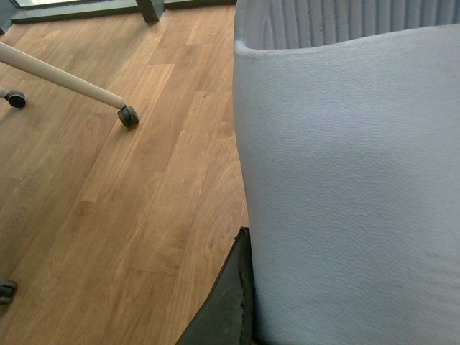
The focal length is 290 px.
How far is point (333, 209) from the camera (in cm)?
6.1
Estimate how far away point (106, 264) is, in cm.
59.9
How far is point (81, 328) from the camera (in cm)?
53.8
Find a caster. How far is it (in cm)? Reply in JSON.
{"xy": [15, 97], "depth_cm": 95.6}
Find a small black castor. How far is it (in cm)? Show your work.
Position in the image: (128, 116)
Endpoints: (123, 107), (132, 124)
Size in the image = sqrt((132 - 123)^2 + (124 - 107)^2) = 19 px
Actual size: about 5.4 cm
Depth = focal length * actual size / size in the image = 290 * 5.4 / 19 = 82.4 cm
